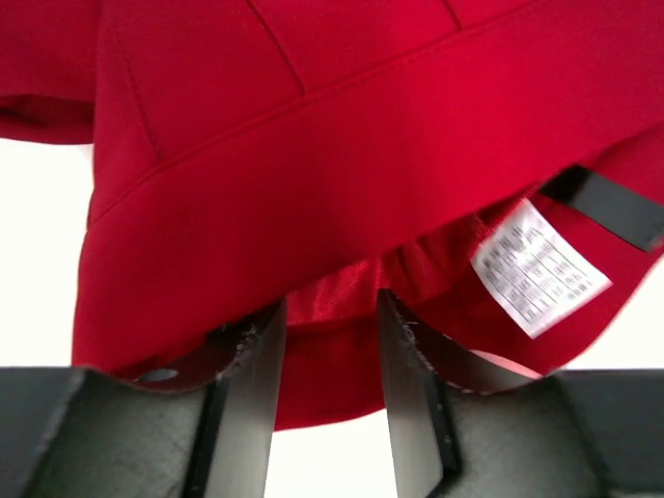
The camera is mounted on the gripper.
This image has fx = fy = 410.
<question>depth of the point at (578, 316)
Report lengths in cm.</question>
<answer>11 cm</answer>
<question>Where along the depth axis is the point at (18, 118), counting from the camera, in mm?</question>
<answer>137 mm</answer>
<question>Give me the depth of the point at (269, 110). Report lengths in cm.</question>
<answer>9 cm</answer>
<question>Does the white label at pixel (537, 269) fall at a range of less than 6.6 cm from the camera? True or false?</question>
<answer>false</answer>
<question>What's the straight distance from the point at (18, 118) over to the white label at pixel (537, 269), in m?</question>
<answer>0.17 m</answer>
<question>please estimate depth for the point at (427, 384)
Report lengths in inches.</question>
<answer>3 in</answer>
